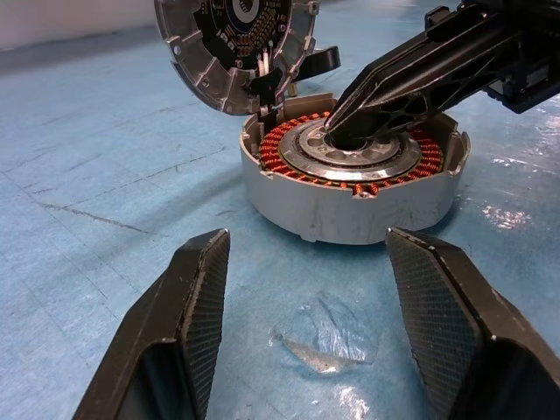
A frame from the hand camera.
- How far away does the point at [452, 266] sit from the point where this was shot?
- 76 millimetres
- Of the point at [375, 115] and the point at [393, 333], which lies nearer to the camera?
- the point at [393, 333]
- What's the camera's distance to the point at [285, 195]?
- 123 millimetres
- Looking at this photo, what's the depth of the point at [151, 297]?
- 71 millimetres
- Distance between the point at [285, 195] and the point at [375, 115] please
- 49 millimetres
